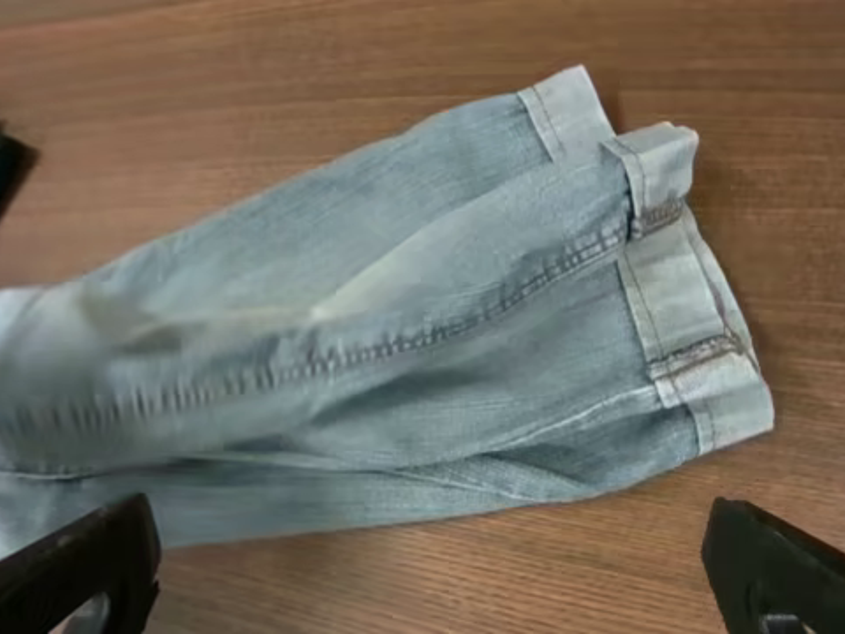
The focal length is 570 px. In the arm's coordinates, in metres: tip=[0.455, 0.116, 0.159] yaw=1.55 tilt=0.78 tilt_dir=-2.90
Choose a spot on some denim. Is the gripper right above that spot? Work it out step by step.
Denim: pixel (435, 340)
Where the gripper would land: (541, 511)
Offset right in the picture ≈ -0.042 m
Offset up in the picture ≈ 0.073 m
Picture right, in the arm's axes = (cos(yaw), sin(yaw)) = (cos(1.55), sin(1.55)) = (0.021, 1.000)
Picture up, in the arm's axes = (-sin(yaw), cos(yaw)) = (-1.000, 0.021)
Move = offset right · picture right + offset up · picture up = -0.042 · (0.021, 1.000) + 0.073 · (-1.000, 0.021) = (-0.074, -0.040) m
Target = tip + move = (0.455, 0.116) + (-0.074, -0.040) = (0.381, 0.076) m
Distance to move = √((-0.074)² + (-0.040)²) = 0.084 m
Lined up (within 0.02 m)? 0.084 ≥ 0.02, so no
